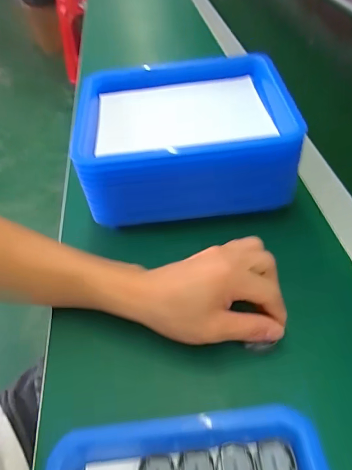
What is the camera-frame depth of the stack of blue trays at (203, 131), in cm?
40.8
